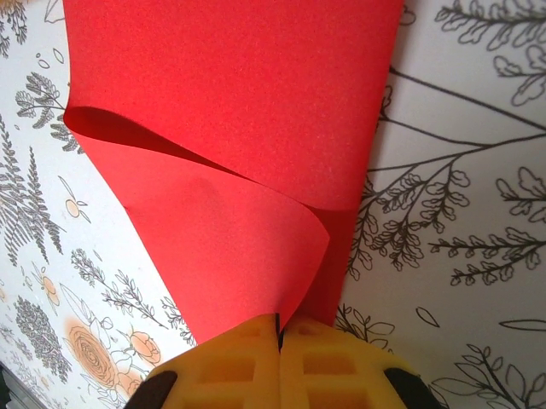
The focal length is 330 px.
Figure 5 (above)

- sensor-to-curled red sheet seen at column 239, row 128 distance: 7.8 cm.
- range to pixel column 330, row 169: 7.0 cm.
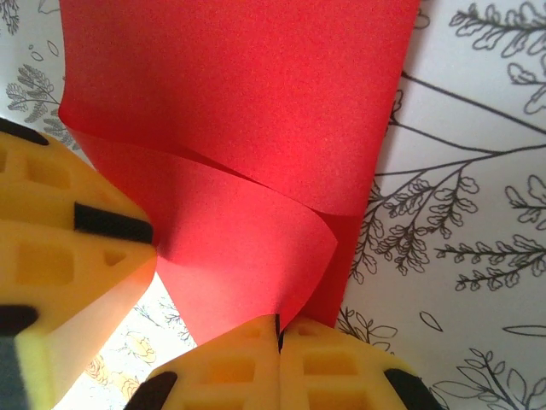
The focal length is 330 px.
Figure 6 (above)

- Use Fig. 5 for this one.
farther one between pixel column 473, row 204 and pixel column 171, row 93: Pixel column 171, row 93.
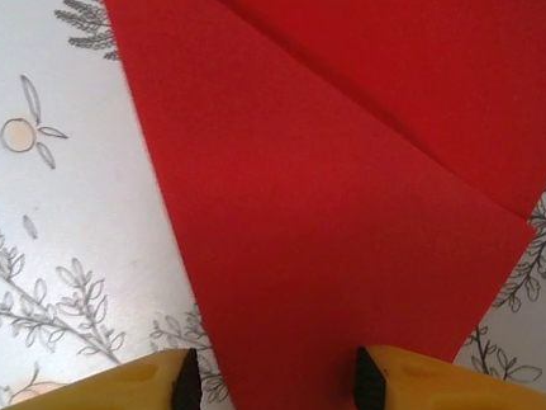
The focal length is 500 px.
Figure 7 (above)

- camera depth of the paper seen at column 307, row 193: 10.5 cm.
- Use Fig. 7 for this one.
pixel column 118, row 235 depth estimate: 11.3 cm.
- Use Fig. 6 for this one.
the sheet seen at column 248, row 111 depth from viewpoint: 7.5 cm.
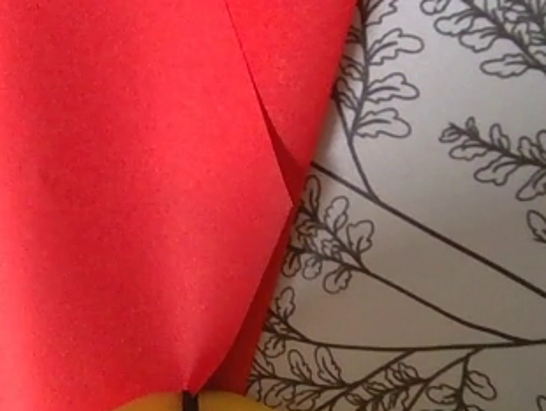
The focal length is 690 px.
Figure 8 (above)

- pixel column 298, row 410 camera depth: 9.0 cm.
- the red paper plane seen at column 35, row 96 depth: 8.9 cm.
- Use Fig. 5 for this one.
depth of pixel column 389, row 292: 7.4 cm.
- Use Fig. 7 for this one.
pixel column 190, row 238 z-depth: 11.0 cm.
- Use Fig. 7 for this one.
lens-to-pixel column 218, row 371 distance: 11.2 cm.
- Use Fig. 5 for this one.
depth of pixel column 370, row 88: 6.1 cm.
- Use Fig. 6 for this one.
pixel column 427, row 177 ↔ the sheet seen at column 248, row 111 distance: 4.0 cm.
